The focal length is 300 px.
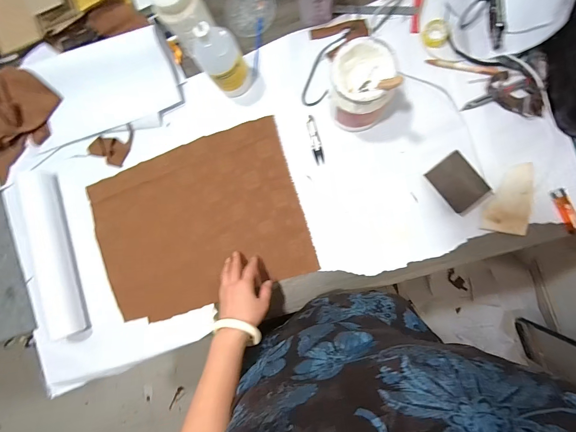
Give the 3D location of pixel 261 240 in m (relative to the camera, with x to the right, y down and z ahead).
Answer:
(-0.058, 0.053, 0.657)

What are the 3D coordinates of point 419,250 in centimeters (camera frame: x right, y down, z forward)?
(26.5, 7.0, 60.5)

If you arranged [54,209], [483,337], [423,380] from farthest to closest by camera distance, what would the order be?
[483,337], [54,209], [423,380]

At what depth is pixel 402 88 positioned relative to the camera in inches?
24.09

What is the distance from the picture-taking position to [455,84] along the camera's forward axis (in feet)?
2.01

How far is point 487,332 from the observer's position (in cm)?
131.6

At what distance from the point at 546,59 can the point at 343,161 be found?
0.43m

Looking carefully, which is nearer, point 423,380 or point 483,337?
point 423,380

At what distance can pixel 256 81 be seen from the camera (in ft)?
2.15

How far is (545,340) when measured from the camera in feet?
3.84

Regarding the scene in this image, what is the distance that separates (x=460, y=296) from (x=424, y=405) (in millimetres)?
1382

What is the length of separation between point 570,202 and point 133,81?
0.94 metres

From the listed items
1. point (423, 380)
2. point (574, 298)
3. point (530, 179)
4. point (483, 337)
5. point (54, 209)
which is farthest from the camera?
point (483, 337)

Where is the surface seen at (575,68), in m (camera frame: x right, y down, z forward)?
(0.524, -0.270, 0.546)

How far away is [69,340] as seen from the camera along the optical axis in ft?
2.27

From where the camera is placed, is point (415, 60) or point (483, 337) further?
point (483, 337)

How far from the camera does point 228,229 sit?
670 mm

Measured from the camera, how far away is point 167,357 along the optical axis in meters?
1.55

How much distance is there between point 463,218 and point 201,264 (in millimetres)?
559

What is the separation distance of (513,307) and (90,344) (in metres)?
1.58

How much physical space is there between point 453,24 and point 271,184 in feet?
1.60

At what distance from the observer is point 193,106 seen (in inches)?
26.62
